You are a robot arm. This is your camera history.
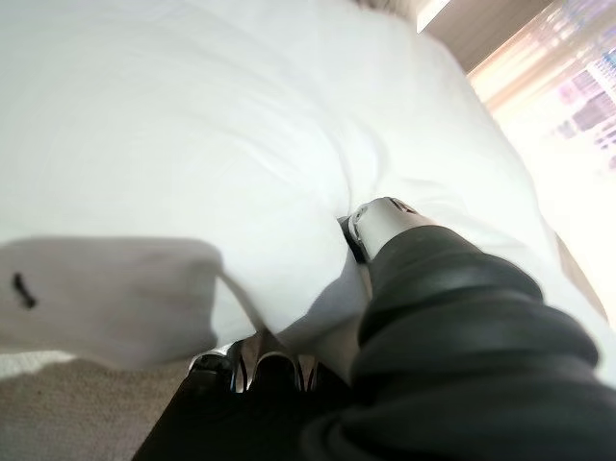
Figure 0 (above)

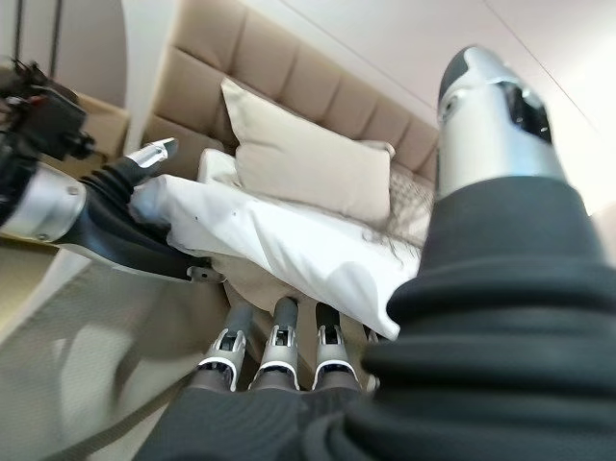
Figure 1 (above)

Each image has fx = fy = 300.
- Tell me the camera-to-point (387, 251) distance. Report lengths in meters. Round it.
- 1.0 m
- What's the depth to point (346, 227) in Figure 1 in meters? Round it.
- 1.0 m
